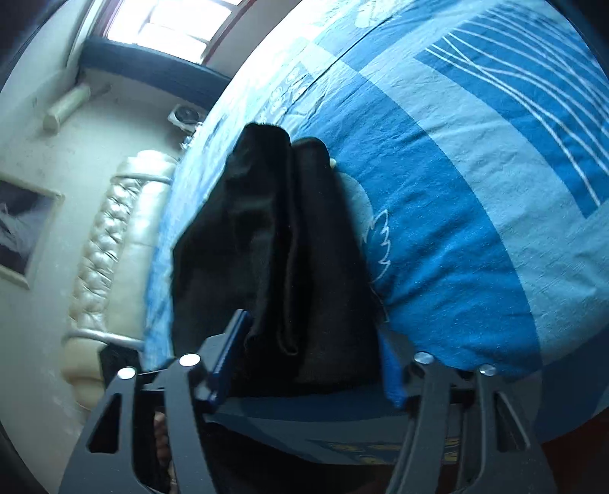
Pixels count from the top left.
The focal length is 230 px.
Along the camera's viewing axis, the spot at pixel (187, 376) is 6.3 cm out.
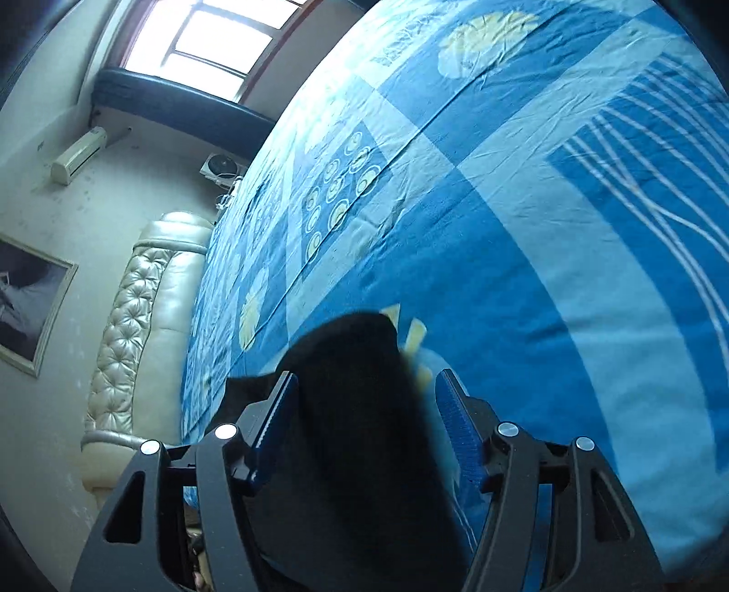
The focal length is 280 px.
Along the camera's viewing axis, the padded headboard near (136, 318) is 114.9 cm out.
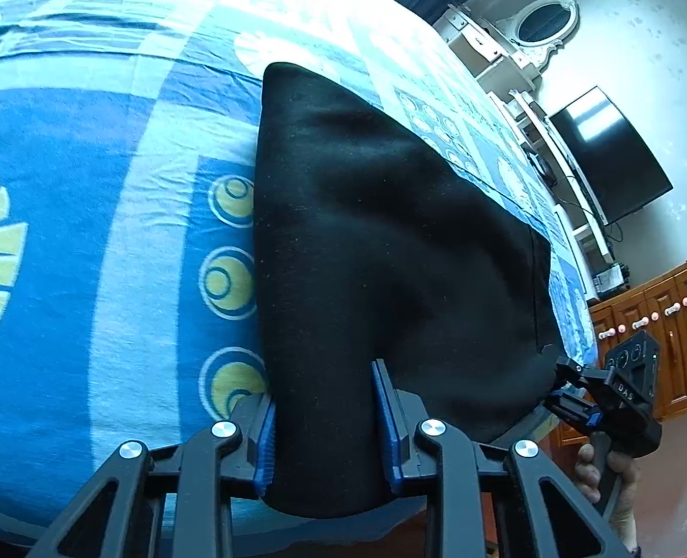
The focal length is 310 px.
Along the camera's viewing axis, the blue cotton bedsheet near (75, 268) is 10.0 cm out.
